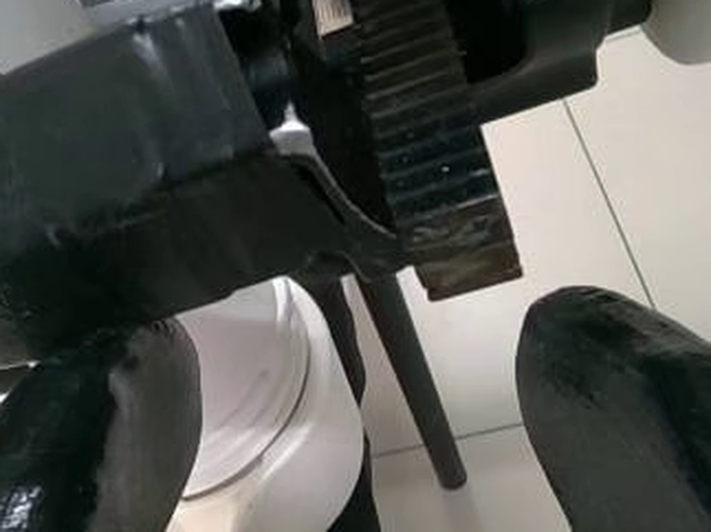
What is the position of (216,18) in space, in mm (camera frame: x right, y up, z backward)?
(-11, 20, -72)

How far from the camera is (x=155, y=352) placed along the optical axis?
0.084m

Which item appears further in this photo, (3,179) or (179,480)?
(179,480)

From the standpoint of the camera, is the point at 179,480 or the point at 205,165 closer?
the point at 205,165

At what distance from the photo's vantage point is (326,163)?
0.258ft

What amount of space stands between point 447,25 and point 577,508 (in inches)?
1.89

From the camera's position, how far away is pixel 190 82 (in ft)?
0.231

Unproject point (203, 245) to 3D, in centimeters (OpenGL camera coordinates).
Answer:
(-1.3, 0.2, -7.7)

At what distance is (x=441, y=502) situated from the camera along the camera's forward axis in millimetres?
888

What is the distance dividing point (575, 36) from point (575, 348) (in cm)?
3.0

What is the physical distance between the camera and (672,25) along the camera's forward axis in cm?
9.5

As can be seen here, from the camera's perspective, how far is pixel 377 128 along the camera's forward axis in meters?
0.082

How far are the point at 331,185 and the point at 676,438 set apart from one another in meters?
0.034

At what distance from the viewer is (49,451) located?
0.216 feet

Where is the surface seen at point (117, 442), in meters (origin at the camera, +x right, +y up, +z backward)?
(-0.019, -0.014, -0.072)

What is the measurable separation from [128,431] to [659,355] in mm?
45

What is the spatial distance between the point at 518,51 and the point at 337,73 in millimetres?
19

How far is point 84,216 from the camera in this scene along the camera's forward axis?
0.070m

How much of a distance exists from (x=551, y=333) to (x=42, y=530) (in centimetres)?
5.2

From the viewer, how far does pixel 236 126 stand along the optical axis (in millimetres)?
71
